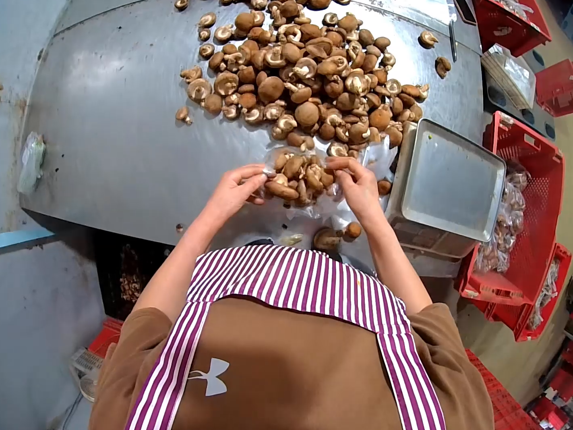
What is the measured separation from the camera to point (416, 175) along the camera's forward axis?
49.5cm

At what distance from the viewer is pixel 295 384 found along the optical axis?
0.167 meters

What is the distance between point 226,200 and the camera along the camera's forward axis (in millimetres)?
405

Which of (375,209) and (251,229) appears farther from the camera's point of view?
(251,229)

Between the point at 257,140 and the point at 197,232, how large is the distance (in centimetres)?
30.0

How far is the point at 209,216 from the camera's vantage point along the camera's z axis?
1.305 ft

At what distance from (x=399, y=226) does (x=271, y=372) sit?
0.501 meters

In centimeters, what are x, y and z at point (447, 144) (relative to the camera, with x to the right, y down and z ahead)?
(38.5, -17.3, 48.6)

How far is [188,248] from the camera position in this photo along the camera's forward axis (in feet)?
1.247

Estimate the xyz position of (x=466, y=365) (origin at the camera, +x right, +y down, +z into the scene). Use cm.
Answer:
(18.4, 15.5, 16.7)

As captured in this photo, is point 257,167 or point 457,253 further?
point 457,253

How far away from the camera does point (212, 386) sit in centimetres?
16.3

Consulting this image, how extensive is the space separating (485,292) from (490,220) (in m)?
0.276

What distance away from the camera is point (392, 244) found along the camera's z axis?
403 mm

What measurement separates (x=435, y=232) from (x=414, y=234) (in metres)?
0.059

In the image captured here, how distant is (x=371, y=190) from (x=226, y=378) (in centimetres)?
36.3

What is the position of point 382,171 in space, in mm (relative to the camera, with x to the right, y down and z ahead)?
(221, -102, 535)

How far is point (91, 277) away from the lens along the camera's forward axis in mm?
1179

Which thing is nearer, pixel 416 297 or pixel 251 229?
pixel 416 297

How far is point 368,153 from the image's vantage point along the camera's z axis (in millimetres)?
543

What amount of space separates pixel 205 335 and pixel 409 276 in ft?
1.120
